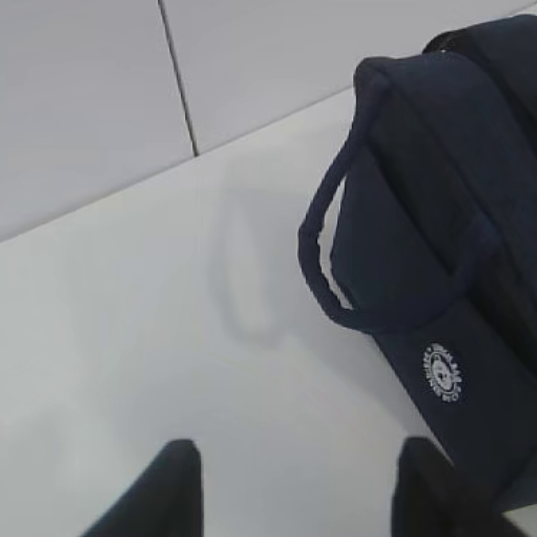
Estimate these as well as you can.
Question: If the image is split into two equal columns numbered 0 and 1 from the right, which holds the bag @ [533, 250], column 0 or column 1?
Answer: column 0

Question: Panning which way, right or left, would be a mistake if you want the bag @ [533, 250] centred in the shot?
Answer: left

